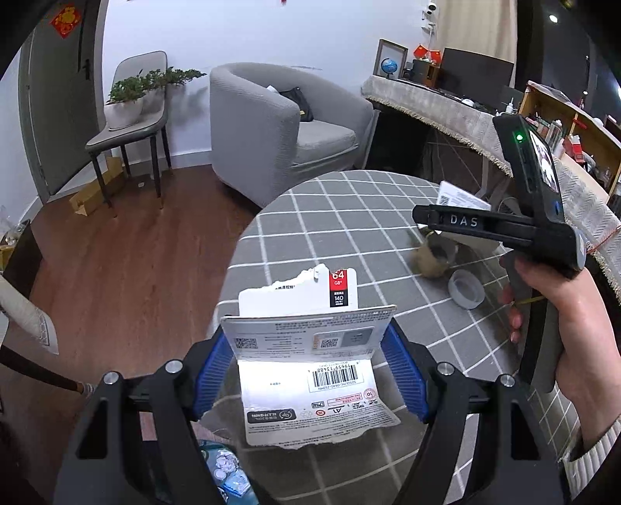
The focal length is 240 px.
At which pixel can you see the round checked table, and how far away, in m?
[349, 218], 0.243 m

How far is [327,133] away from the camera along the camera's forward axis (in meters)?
0.978

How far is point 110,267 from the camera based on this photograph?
73.1 cm

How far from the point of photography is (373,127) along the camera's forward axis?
4.272 feet

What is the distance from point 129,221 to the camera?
3.052ft

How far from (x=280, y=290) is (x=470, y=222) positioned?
0.138 m

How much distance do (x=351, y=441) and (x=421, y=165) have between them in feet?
6.077

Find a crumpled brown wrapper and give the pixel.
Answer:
(433, 258)

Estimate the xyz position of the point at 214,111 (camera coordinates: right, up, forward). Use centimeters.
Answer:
(-40.3, 62.3, 82.6)

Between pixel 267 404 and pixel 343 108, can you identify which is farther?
pixel 343 108

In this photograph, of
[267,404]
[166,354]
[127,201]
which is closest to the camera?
[267,404]

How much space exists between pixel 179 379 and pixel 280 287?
0.080m

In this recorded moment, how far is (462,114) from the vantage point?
2.433 ft

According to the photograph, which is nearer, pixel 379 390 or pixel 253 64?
pixel 379 390

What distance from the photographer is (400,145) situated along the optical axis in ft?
4.715

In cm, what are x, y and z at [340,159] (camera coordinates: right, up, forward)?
(15.5, 47.3, 107.7)

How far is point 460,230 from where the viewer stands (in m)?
0.145

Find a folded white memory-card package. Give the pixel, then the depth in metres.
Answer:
[311,389], 0.106 metres

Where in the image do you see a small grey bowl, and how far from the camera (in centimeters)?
(466,289), 18.6 centimeters

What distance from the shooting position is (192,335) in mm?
629

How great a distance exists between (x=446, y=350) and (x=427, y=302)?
0.045 m
